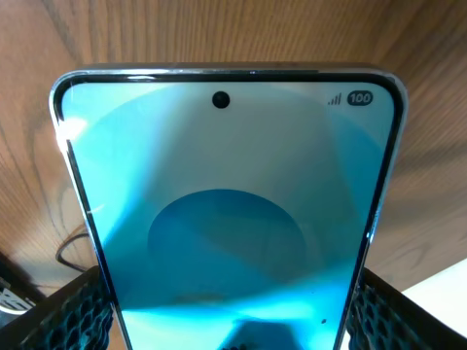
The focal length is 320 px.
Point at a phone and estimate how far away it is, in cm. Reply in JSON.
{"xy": [230, 158], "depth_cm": 6.9}
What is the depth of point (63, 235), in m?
0.413
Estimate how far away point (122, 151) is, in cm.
7.0
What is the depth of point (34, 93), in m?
0.228
